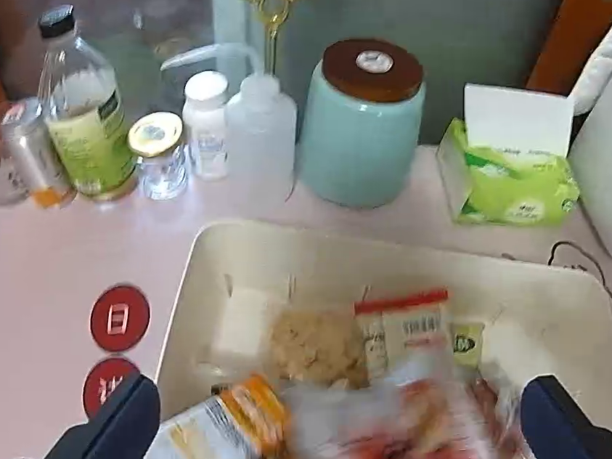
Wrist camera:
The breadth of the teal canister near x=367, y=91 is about 9.8 cm.
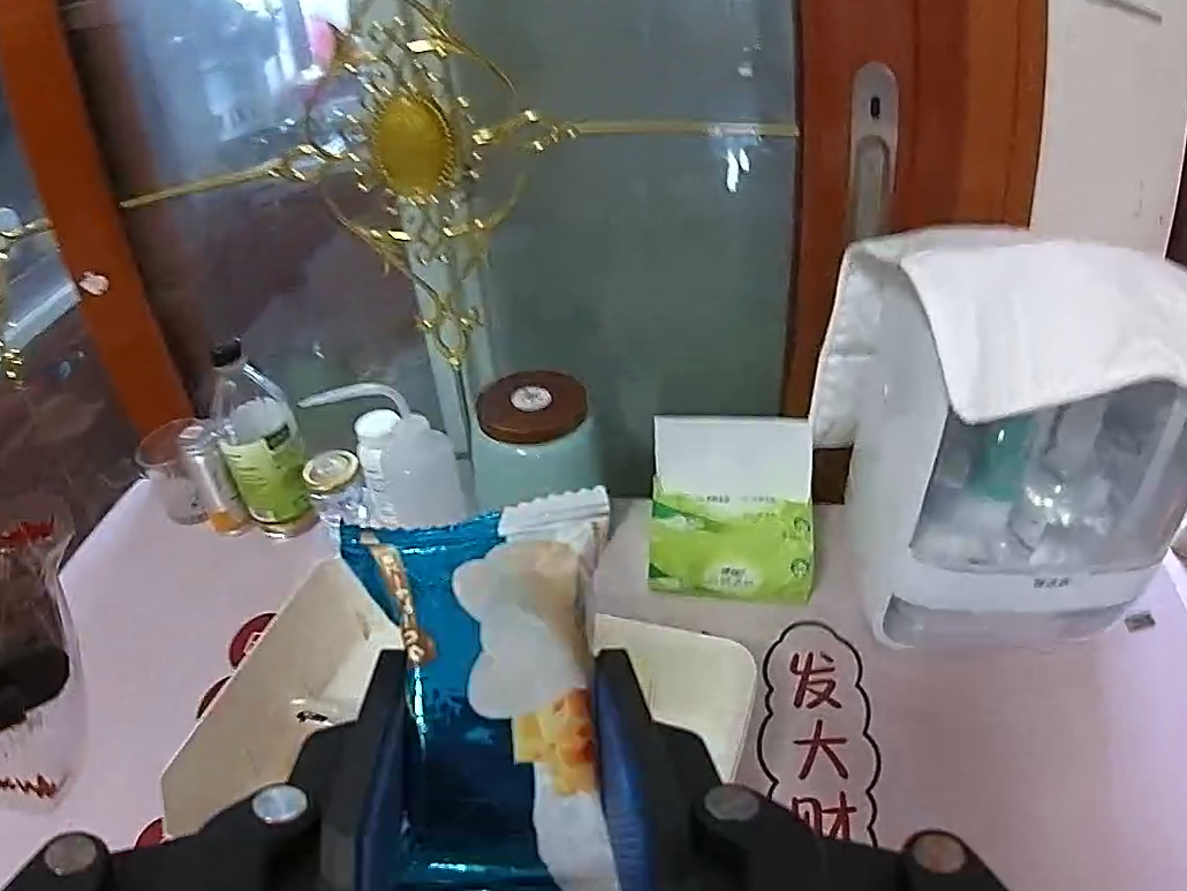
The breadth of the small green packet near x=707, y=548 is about 7.5 cm.
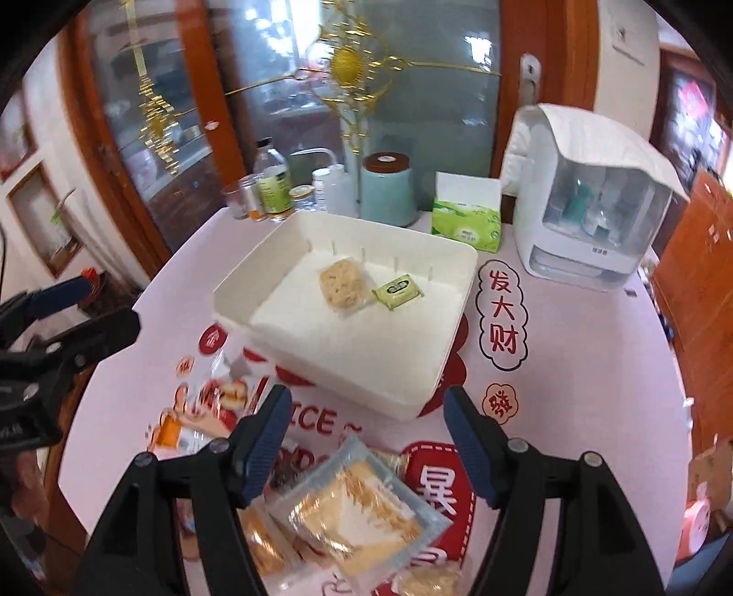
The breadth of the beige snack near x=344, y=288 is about 6.6 cm.
